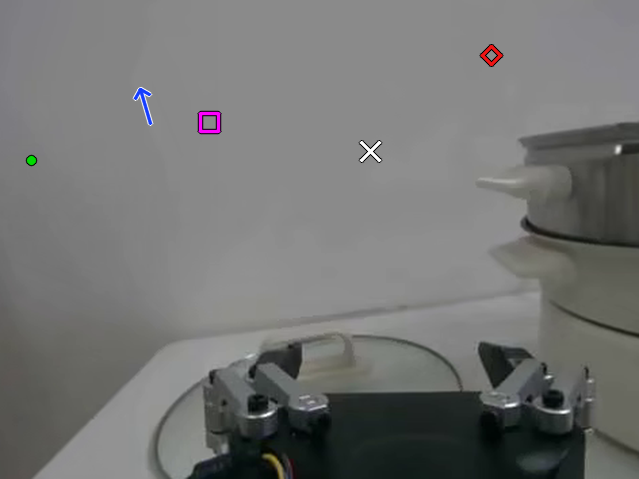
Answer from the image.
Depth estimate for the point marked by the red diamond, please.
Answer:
around 22.9 inches
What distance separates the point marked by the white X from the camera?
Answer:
around 24.2 inches
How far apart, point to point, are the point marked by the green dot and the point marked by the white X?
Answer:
around 17.9 inches
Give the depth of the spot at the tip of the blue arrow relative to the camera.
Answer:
around 24.2 inches
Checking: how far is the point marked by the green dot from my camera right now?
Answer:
around 25.1 inches
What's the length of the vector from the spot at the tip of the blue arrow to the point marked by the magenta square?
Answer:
around 3.8 inches
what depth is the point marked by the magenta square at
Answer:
around 24.3 inches
